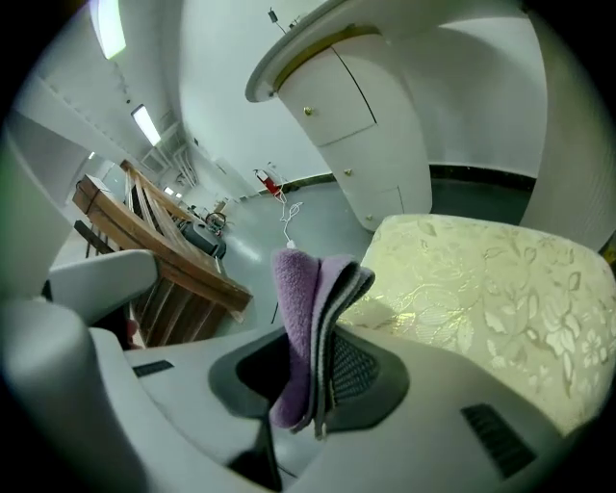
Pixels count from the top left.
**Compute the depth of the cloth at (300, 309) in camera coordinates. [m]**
About 0.084 m

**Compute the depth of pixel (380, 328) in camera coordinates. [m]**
About 0.110 m

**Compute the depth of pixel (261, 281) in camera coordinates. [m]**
About 1.070 m

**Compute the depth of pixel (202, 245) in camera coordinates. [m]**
About 1.794 m

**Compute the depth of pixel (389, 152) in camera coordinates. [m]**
About 0.344 m

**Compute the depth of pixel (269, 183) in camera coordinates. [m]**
About 1.888 m

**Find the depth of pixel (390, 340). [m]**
About 0.068 m

